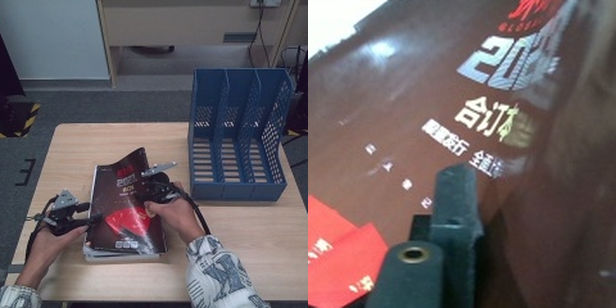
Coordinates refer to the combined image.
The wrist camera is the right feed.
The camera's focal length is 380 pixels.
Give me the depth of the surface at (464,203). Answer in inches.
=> About 3.4 inches
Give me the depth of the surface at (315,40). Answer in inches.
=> About 10.2 inches
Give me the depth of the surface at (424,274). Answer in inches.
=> About 2.6 inches
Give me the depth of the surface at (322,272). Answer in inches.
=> About 5.5 inches
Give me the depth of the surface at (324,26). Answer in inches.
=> About 10.4 inches
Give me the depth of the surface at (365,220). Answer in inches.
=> About 5.9 inches
